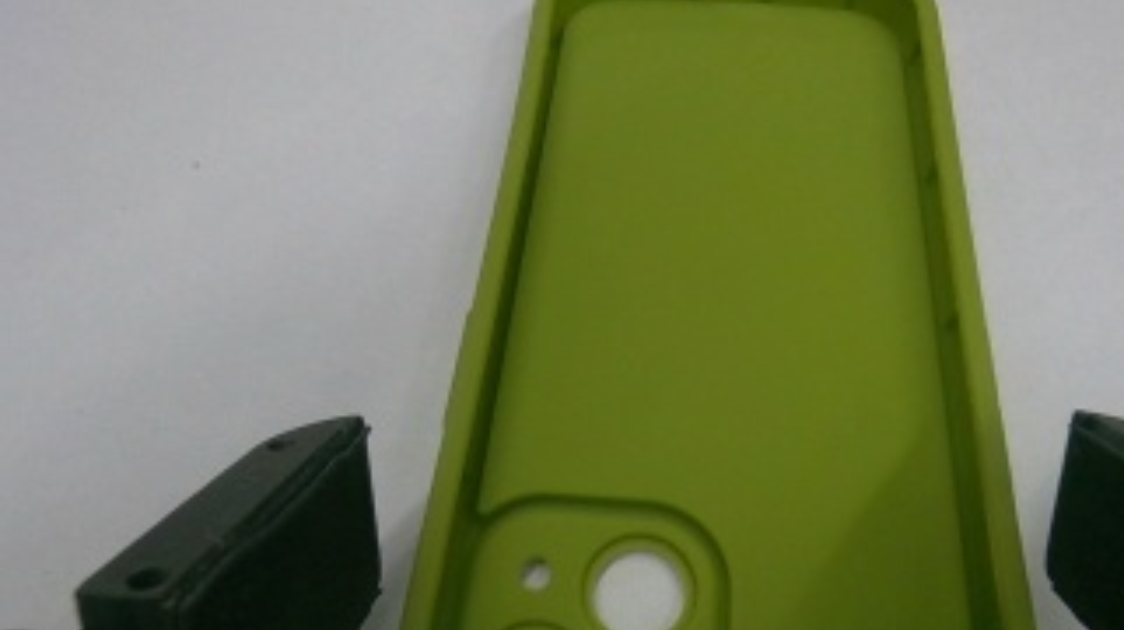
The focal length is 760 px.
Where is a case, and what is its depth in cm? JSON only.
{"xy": [730, 386], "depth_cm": 11.7}
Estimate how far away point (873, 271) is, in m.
0.126
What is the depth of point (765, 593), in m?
0.103
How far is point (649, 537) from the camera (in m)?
0.108
